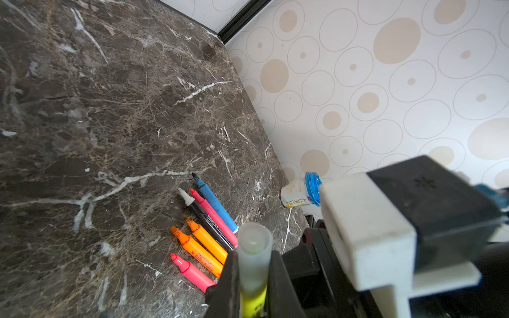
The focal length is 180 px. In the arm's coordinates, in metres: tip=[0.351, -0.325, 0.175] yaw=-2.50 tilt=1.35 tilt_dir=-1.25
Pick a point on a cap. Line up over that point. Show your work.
Cap: pixel (254, 242)
Spot straight below the gripper: (116, 288)
Error right in the picture: about -0.022 m (measured in the arm's xy plane; from this camera angle, the point appears right of the landing spot)
Error up in the picture: about 0.000 m
Picture right, in the arm's axes = (cos(yaw), sin(yaw)) = (cos(-2.50), sin(-2.50)) = (-0.801, -0.598)
Picture up, in the arm's axes = (-sin(yaw), cos(yaw)) = (0.598, -0.801)
Move = error right * picture right + error up * picture up = -0.022 * (-0.801, -0.598) + 0.000 * (0.598, -0.801) = (0.018, 0.013) m
New position = tip + move = (0.351, -0.325) + (0.018, 0.013) = (0.369, -0.312) m
Distance to move = sqrt(0.018^2 + 0.013^2) = 0.022 m
Lined up to begin with (within 0.02 m)? 0.022 >= 0.02, so no
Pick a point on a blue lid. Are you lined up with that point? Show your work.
Blue lid: pixel (313, 189)
Spot straight below the gripper: (116, 288)
Error right in the picture: about 0.345 m
Error up in the picture: about 0.233 m
Picture right, in the arm's axes = (cos(yaw), sin(yaw)) = (cos(-2.50), sin(-2.50)) = (-0.801, -0.598)
Picture up, in the arm's axes = (-sin(yaw), cos(yaw)) = (0.598, -0.801)
Move = error right * picture right + error up * picture up = 0.345 * (-0.801, -0.598) + 0.233 * (0.598, -0.801) = (-0.137, -0.393) m
New position = tip + move = (0.351, -0.325) + (-0.137, -0.393) = (0.214, -0.718) m
Distance to move = sqrt((-0.137)^2 + (-0.393)^2) = 0.416 m
Lined up (within 0.02 m)? 0.416 >= 0.02, so no
